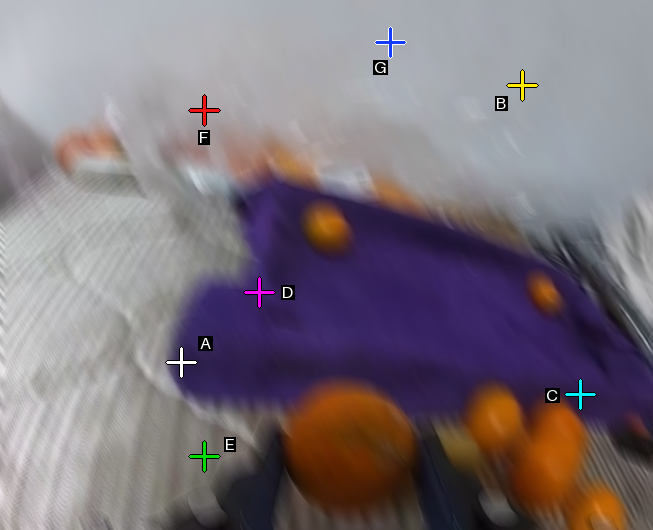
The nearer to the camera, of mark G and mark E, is mark E.
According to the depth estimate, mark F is 35.4 centimeters from the camera.
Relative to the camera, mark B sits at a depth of 45.4 centimeters.
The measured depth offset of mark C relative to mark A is 4.1 centimeters.
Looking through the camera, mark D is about 16.6 centimeters away.
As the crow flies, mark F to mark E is 33.1 centimeters.
